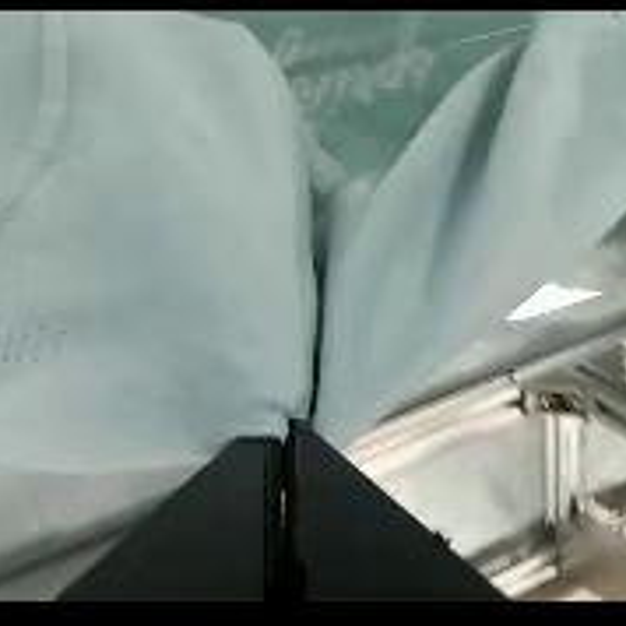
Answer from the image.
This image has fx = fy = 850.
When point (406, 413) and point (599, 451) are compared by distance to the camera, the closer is point (406, 413).
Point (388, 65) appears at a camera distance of 41 cm.
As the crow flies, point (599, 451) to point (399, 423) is 17 cm.
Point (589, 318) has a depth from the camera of 52 cm.
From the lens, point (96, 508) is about 41 cm away.
